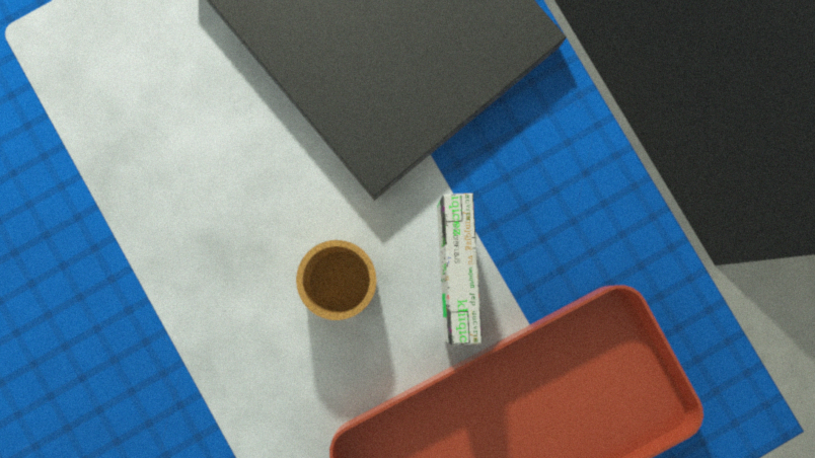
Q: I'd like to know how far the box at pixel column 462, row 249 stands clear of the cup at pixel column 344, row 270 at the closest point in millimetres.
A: 47
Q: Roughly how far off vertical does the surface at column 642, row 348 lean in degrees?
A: 90
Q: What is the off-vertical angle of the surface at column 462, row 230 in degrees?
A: 90
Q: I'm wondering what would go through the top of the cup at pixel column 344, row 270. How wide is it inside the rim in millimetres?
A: 46
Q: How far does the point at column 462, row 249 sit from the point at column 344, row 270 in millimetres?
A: 103
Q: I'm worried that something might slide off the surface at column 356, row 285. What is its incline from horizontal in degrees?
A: 0
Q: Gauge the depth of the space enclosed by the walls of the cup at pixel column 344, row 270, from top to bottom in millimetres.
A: 44
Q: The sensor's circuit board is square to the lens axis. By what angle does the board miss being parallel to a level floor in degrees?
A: 5
